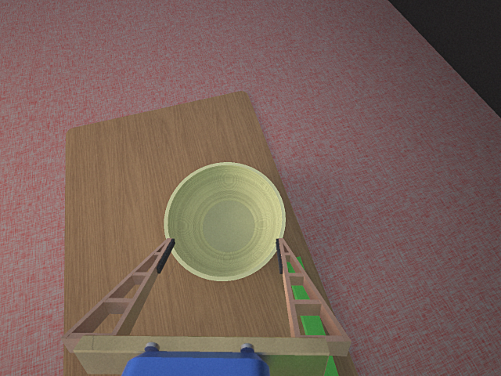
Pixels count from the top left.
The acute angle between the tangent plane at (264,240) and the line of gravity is 35°.
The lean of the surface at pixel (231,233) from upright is 90°.
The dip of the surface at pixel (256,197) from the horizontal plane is 54°.
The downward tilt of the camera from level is 68°.
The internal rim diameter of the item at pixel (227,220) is 15cm.
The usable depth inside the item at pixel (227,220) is 6cm.
